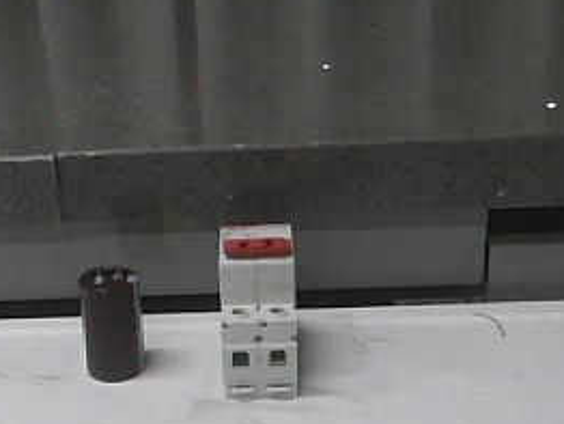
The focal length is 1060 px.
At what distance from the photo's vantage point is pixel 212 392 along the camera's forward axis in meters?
0.508

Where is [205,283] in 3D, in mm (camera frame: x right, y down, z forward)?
(-43, 40, 597)

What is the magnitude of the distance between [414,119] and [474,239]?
0.073m

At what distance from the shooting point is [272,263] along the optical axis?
49.1 centimetres

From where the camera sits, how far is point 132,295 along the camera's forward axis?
509 millimetres

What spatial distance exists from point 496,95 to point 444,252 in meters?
0.099

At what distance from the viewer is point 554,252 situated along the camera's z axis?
1.951 feet

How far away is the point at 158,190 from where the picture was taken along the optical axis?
562 millimetres

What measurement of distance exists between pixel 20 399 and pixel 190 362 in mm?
88

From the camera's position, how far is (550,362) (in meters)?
0.532

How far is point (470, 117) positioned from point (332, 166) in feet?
0.274

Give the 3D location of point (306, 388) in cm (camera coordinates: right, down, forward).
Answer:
(1.2, 8.5, 51.1)

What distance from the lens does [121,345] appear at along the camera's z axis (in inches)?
20.22

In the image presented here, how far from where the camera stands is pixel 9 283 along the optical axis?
59.2 centimetres

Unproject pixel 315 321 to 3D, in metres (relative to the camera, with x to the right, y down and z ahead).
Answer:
(0.018, 0.060, 0.576)

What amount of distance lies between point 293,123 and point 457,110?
0.090 m

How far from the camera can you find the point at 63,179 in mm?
558
